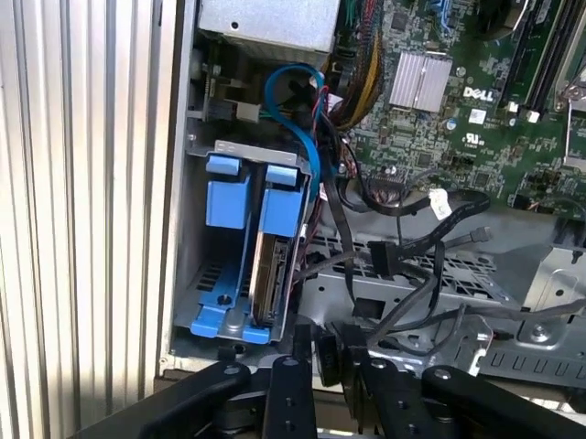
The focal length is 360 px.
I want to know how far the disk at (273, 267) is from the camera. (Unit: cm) approx. 22.0 cm
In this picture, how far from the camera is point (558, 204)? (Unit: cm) approx. 33.6 cm
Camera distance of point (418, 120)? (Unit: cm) approx. 31.4 cm
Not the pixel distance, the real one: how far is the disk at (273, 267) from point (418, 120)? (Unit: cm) approx. 19.3 cm
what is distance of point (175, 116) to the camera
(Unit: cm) approx. 17.5 cm
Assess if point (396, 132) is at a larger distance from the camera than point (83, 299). nope
